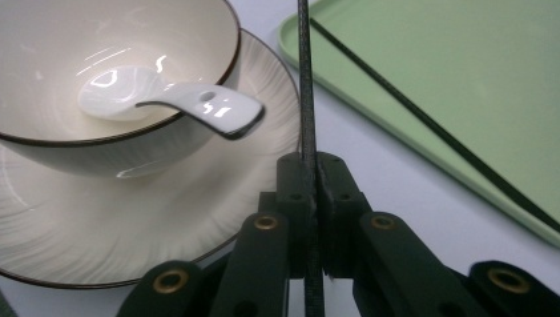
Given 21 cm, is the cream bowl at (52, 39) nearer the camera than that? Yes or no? yes
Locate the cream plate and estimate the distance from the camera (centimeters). (132, 219), 15.1 cm
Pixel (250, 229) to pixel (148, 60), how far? ~14.5 cm
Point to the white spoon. (192, 104)
